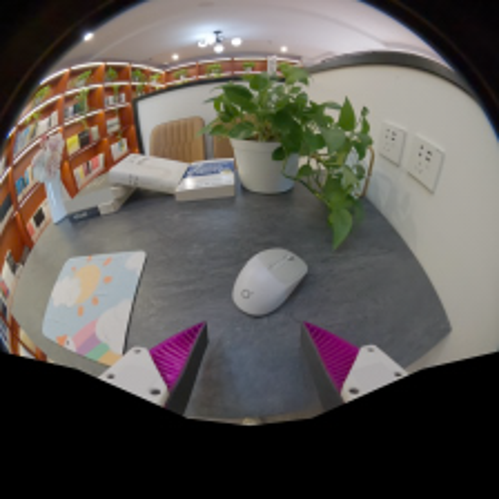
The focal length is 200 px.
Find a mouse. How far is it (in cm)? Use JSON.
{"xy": [268, 277], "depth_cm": 21.8}
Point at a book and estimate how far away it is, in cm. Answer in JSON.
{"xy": [137, 170], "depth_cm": 41.5}
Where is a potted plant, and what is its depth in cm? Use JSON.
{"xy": [272, 123], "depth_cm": 26.6}
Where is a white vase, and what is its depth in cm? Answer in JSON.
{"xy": [257, 168], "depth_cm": 38.9}
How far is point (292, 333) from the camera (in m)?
0.203
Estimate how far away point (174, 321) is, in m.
0.216
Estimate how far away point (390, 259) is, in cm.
27.7
